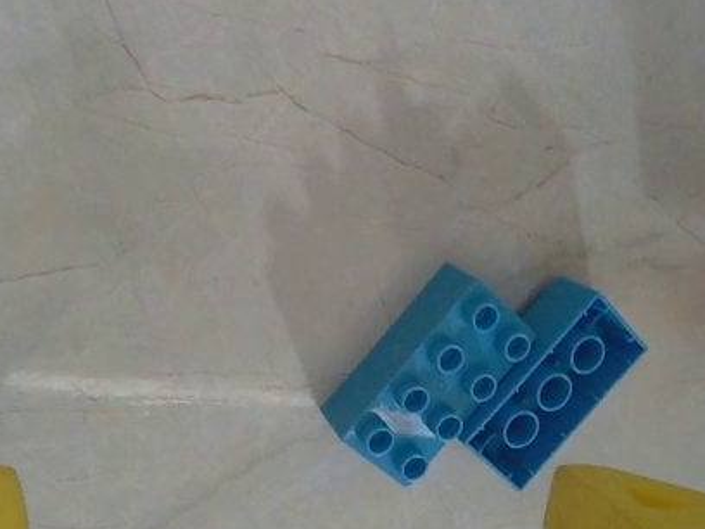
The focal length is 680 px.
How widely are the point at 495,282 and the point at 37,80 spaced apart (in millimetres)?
154

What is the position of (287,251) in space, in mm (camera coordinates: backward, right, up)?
(-203, -20, 4)

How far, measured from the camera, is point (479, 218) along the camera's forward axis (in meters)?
0.224

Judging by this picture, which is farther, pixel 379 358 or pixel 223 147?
pixel 379 358

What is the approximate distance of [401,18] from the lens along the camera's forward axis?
0.197 meters

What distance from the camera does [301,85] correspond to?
19.1cm

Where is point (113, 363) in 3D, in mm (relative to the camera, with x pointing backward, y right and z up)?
(-192, -70, -29)

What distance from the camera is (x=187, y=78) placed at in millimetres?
179

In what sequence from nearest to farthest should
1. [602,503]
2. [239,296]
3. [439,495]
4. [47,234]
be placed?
[602,503], [47,234], [239,296], [439,495]

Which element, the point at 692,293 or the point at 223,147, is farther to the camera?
the point at 692,293

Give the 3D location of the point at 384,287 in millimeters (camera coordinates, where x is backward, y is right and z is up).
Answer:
(-218, 10, -7)

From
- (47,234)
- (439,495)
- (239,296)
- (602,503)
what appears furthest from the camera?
(439,495)

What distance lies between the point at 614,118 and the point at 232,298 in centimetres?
13.9

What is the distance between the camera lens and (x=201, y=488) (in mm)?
214

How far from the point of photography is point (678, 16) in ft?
0.759

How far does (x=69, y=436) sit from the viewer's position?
0.634 ft

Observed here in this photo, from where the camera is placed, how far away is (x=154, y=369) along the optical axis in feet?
0.647

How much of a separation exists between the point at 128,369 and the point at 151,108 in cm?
7.6

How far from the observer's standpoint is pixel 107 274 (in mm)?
185

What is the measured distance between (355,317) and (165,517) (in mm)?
88

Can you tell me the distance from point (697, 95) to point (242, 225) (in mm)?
164

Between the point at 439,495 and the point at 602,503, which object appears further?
the point at 439,495
